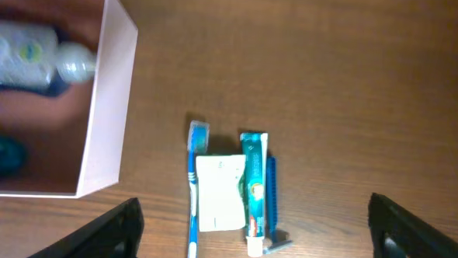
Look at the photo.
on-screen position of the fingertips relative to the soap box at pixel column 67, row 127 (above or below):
Below.
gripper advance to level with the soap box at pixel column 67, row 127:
8 inches.
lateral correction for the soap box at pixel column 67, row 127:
Left.
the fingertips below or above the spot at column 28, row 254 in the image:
Above.
